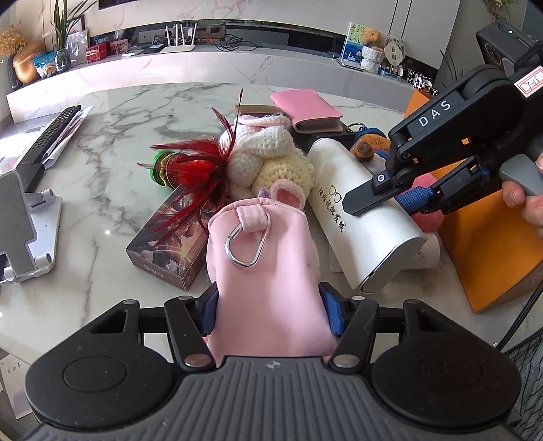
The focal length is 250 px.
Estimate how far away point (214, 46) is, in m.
1.207
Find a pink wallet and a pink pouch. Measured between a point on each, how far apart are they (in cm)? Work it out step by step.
Pink wallet: at (310, 114), depth ≈ 29.6 cm
Pink pouch: at (270, 308), depth ≈ 12.5 cm
Offset across the image ≈ 19.0 cm
Depth offset = 29.6 - 12.5 = 17.1 cm
Distance = √(offset across the image² + depth offset²) = √(19.0² + 17.1²) = 25.6 cm
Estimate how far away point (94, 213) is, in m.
0.219
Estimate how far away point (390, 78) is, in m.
1.276
